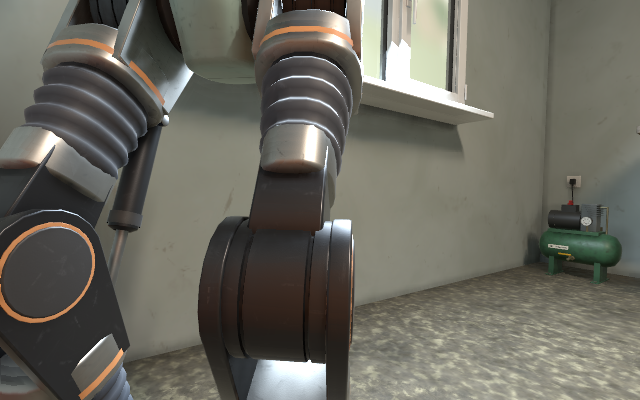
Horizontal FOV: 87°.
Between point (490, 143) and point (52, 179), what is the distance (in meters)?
2.275

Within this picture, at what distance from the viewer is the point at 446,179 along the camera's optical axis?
187.6cm

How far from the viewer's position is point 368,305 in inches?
60.18

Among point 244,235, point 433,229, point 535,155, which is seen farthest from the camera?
point 535,155

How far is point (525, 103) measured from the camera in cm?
239.3

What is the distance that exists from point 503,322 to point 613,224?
5.131 feet

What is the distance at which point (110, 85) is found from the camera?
0.372 meters

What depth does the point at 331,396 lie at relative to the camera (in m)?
0.253

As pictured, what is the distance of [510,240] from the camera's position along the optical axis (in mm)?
2339

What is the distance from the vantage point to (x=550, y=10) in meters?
2.573

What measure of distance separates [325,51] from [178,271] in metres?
0.941

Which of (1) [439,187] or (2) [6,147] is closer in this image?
(2) [6,147]

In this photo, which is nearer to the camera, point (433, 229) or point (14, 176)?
point (14, 176)

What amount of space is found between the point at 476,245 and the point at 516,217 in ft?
1.754

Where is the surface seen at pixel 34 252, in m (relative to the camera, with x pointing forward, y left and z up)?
(0.289, 0.244, -0.045)

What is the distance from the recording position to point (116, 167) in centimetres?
39.7

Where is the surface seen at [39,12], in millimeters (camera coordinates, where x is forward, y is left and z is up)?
(846, 703, 470)

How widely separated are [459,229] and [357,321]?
96.8 cm

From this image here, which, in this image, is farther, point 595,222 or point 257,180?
point 595,222

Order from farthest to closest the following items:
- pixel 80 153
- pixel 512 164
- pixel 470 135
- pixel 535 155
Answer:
pixel 535 155, pixel 512 164, pixel 470 135, pixel 80 153

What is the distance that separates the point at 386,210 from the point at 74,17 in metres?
1.369

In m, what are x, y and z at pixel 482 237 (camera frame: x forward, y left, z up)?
(2.122, -1.021, -0.236)

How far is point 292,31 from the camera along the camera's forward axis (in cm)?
32.3
